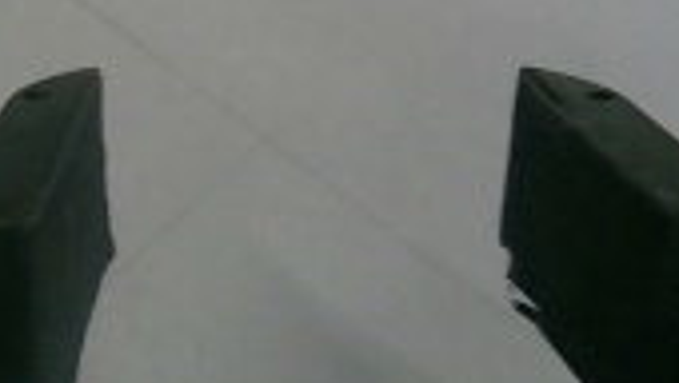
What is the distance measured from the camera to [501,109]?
0.591 ft

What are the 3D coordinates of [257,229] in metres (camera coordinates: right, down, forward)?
(-0.016, 0.007, 0.164)

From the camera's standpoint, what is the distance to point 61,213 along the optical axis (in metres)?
0.08

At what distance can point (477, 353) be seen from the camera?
0.503ft

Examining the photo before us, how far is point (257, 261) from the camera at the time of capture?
0.527 ft

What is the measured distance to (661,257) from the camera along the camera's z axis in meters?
0.08

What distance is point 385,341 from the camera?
0.15m

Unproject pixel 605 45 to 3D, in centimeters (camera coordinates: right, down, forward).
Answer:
(5.6, -3.1, 19.0)

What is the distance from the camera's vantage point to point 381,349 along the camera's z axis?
0.15m

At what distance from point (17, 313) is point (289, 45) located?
0.12 metres

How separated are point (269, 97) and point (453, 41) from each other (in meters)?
0.04

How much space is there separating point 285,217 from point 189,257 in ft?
0.06

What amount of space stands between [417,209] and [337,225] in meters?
0.01

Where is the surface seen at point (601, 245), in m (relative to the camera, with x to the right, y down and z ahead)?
(0.024, 0.005, 0.087)

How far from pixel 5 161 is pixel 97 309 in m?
0.08

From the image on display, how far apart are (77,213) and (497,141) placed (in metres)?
0.11

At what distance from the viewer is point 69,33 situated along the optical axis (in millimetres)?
188

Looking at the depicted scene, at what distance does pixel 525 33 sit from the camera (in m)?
0.19
